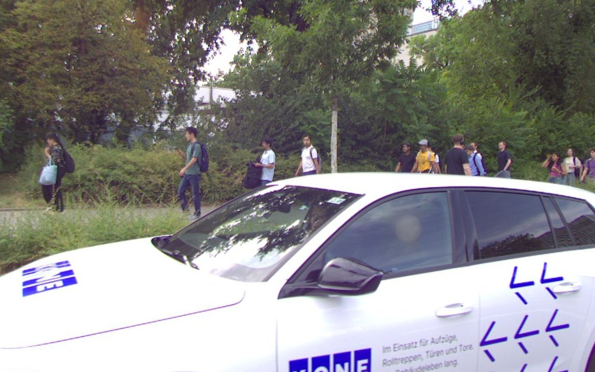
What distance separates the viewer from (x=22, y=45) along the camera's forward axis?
19.2 metres

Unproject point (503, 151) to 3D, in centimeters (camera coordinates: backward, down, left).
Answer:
(-1599, -101, -625)

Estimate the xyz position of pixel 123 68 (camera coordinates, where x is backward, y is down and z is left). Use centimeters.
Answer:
(-2459, -568, 877)

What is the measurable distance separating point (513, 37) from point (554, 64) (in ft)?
9.54

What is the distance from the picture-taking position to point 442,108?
60.7 feet

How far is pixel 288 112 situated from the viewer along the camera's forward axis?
13.7m

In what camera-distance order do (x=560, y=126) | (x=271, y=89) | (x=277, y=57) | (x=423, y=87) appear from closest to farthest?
1. (x=277, y=57)
2. (x=271, y=89)
3. (x=423, y=87)
4. (x=560, y=126)

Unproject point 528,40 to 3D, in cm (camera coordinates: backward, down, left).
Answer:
(-2415, -651, -1067)

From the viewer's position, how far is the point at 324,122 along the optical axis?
14.1m

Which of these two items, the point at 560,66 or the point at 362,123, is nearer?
the point at 362,123

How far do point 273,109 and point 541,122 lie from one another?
1137 cm

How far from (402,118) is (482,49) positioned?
1219cm

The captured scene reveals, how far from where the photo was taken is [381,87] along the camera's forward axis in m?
17.1

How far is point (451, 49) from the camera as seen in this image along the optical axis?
4739 cm

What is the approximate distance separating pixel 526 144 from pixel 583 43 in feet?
16.0

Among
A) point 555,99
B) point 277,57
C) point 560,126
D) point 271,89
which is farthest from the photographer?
point 555,99

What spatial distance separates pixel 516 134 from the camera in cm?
1817

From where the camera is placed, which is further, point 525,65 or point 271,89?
point 525,65

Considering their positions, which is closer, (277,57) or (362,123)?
(277,57)

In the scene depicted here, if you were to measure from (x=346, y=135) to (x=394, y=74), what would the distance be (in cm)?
218

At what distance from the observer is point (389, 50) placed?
7.25m

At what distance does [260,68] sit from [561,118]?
15768mm

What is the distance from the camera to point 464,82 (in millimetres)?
26241
